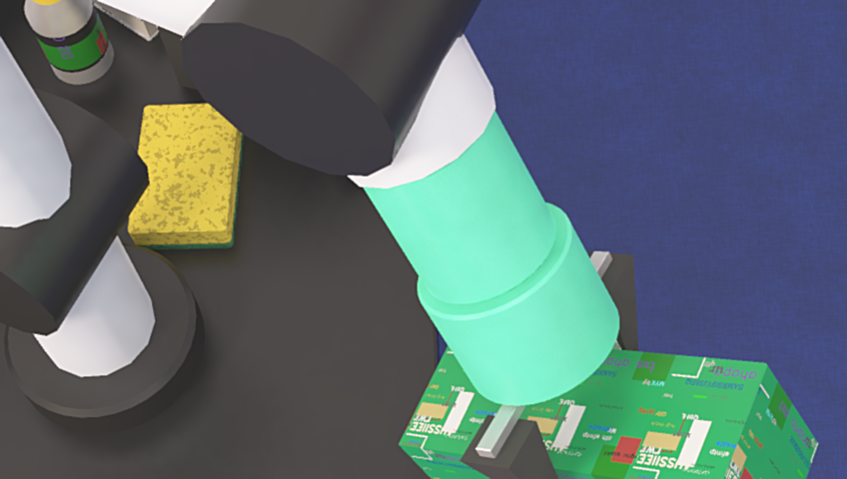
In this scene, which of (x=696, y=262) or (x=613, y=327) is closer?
(x=613, y=327)

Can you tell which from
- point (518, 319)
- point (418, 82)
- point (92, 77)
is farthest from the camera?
point (92, 77)

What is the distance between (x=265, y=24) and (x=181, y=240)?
510 millimetres

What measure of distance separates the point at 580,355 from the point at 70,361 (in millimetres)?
399

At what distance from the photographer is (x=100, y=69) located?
1.182 metres

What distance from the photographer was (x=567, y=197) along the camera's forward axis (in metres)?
1.896

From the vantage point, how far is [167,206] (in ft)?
3.585

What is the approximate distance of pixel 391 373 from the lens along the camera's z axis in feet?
3.421

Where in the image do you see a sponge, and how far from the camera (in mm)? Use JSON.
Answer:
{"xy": [188, 179], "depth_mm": 1102}

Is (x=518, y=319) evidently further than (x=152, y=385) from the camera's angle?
No

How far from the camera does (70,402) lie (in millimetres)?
1015

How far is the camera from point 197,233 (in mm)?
1084

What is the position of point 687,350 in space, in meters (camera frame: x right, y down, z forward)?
(0.297, 0.125, 1.782)

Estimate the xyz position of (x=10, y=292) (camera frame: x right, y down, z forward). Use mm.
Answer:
(-229, 30, 877)

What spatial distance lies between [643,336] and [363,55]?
48.49 inches

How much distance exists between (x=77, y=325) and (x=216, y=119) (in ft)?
0.730

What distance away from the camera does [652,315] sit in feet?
5.930

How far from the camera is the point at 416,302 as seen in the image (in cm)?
106.7
